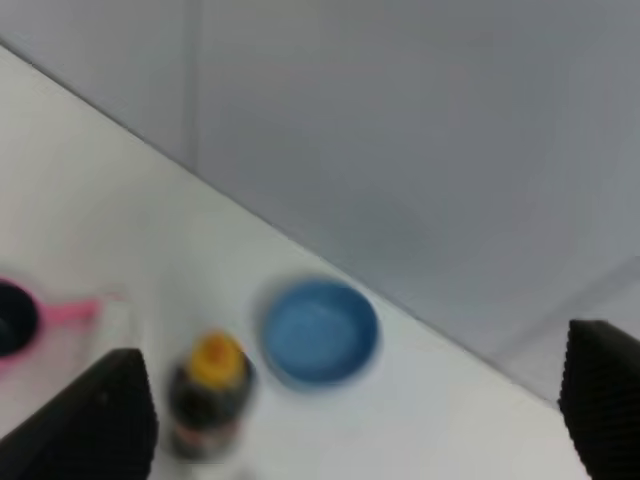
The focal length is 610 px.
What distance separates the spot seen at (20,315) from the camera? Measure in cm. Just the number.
54.8
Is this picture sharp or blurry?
It is quite blurry, with soft edges on everything in view.
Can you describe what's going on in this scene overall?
A pale work surface meets a plain grey wall or panel, and a few objects sit on the surface. There is a round blue dish, a dark container with a yellow-orange top, and a pink item with a dark round part at the left edge. Two dark shapes, probably the gripper's fingers, poke in at the lower corners.
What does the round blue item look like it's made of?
It looks like it's made of plastic, though the blur makes it hard to be certain.
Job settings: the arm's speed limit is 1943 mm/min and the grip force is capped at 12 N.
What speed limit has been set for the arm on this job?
The arm's speed limit is set to 1943 mm/min.
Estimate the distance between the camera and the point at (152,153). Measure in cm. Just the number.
68.5
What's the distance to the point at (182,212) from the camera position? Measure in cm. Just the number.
65.9
